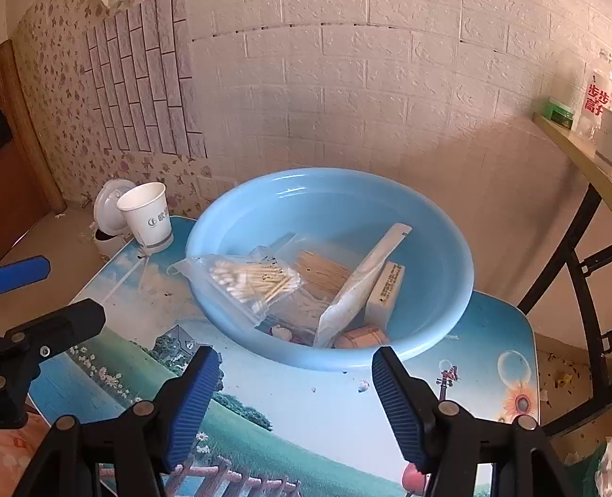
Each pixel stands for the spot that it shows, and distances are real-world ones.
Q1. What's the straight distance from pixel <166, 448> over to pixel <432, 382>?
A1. Estimated: 250 millimetres.

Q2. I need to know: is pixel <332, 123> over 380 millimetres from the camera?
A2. Yes

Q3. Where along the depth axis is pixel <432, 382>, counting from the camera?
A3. Close to 235 millimetres.

